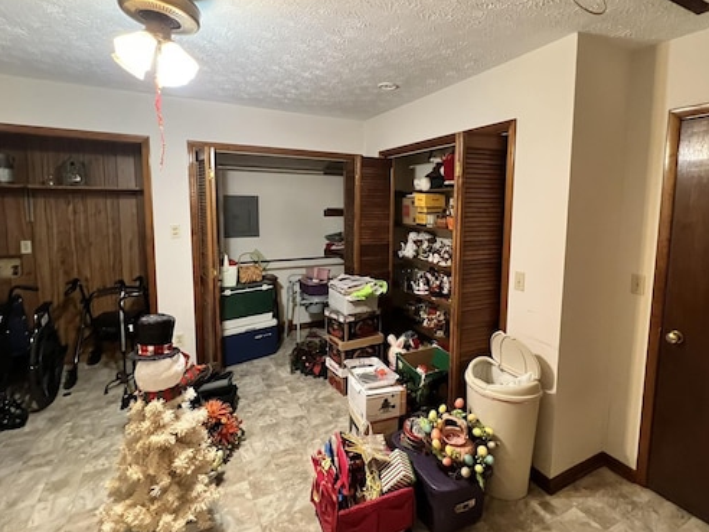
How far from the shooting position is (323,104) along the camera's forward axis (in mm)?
3148

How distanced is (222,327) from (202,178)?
1391 millimetres

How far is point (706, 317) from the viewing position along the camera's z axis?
1720 millimetres

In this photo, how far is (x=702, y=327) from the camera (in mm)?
1738

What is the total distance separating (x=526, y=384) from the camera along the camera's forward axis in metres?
1.88

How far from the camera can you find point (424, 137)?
2.90 m

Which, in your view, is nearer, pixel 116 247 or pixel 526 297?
pixel 526 297

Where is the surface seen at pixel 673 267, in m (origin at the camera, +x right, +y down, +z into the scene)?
(1.66, 0.00, 1.82)

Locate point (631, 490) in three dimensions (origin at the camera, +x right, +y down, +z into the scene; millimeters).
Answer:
(1541, 1235, 2021)

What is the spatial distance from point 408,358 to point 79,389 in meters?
2.75

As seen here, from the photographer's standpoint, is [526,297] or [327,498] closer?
[327,498]

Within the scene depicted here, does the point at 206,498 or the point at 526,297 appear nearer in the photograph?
the point at 206,498

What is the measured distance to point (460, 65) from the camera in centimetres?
217

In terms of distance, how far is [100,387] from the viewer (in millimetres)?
3338

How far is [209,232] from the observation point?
323 centimetres

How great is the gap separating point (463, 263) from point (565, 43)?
1.29m

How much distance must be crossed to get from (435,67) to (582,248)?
1.39 metres

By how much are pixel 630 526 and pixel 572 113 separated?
6.73 ft

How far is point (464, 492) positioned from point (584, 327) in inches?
41.7

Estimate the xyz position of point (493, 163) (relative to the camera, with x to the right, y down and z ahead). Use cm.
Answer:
(89, -66, 227)

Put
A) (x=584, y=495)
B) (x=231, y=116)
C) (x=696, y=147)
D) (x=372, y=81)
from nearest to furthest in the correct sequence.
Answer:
(x=696, y=147), (x=584, y=495), (x=372, y=81), (x=231, y=116)

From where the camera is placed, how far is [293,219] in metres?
4.50

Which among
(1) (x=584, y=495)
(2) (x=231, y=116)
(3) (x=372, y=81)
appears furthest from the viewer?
(2) (x=231, y=116)
